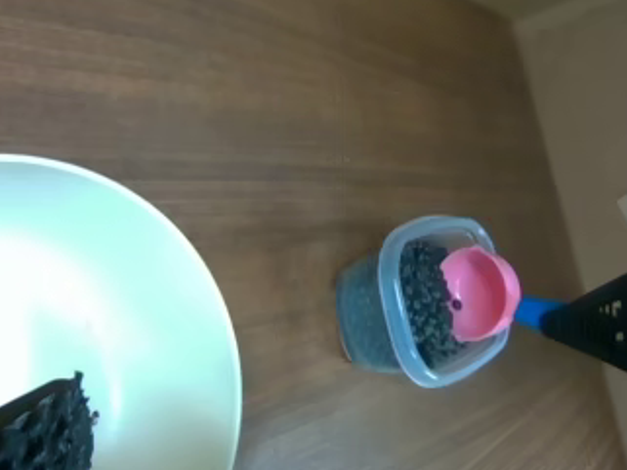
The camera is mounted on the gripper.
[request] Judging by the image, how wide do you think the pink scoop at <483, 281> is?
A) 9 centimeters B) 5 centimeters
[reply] B)
